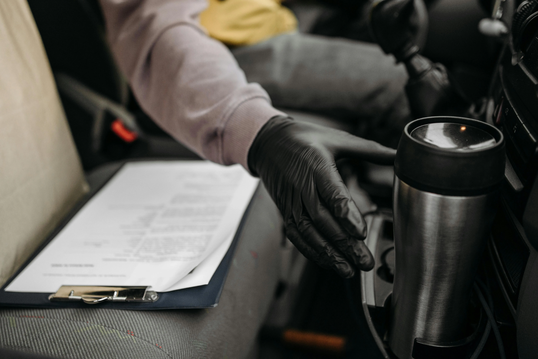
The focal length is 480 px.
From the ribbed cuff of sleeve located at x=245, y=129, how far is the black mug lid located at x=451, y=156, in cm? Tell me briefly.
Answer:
The distance is about 25.9 centimeters.
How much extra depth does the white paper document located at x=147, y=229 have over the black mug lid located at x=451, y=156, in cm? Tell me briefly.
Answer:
My estimate is 23.8 centimeters.
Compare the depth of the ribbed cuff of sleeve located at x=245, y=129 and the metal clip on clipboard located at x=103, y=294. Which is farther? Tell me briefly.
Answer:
The ribbed cuff of sleeve lies farther out.
